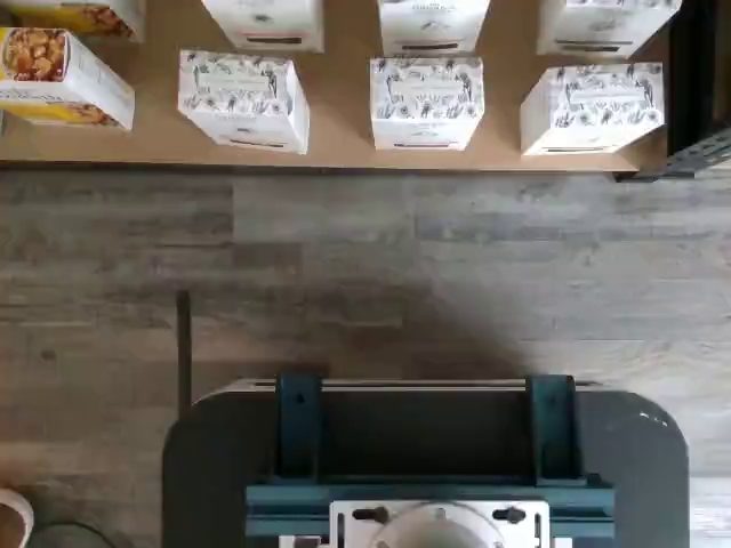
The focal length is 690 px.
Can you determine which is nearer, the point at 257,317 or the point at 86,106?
the point at 86,106

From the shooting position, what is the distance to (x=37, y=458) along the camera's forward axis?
1.022 m

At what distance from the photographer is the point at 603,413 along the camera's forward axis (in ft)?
2.172

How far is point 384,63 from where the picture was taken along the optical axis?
0.756 meters

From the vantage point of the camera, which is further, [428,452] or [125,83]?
[125,83]

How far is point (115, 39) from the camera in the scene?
3.126ft

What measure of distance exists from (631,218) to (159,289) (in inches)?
27.47

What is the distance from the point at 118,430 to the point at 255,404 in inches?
17.46

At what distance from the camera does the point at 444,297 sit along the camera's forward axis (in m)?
1.007

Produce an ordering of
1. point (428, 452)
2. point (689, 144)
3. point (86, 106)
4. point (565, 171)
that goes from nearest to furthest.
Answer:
point (428, 452) < point (86, 106) < point (689, 144) < point (565, 171)

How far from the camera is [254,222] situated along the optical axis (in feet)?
3.337

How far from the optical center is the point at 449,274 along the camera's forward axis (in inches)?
39.68

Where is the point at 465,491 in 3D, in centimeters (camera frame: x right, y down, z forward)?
(7.8, 17.7, 59.6)

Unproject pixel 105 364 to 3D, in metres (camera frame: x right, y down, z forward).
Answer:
(-0.397, 0.115, 1.020)

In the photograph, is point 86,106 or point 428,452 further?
point 86,106

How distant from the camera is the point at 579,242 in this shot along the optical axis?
3.299ft

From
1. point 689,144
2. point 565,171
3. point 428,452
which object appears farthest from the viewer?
point 565,171

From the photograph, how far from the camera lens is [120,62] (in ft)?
3.135

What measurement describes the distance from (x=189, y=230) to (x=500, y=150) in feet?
1.526

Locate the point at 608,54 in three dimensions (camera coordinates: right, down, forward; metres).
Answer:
(0.310, -0.309, 0.922)

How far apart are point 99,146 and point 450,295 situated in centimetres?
53.3

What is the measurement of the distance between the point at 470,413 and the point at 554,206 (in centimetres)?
46.2

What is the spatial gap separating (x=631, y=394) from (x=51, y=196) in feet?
2.765
